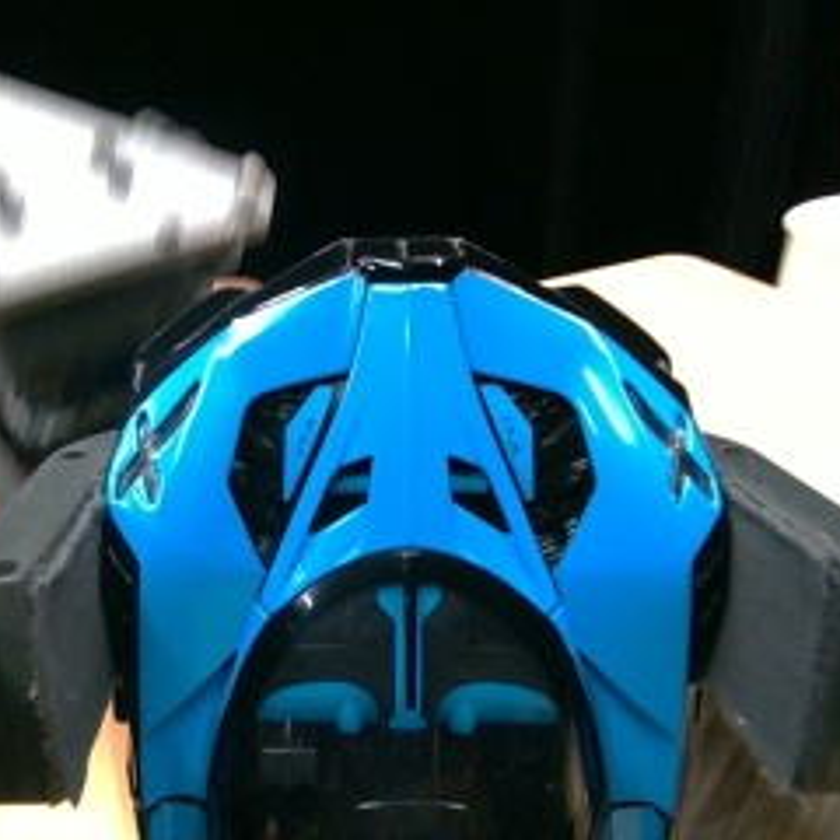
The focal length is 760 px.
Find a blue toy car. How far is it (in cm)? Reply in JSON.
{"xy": [418, 565], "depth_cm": 7.1}
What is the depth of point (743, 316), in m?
0.535
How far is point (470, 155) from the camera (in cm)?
115.8
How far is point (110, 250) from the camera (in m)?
0.139
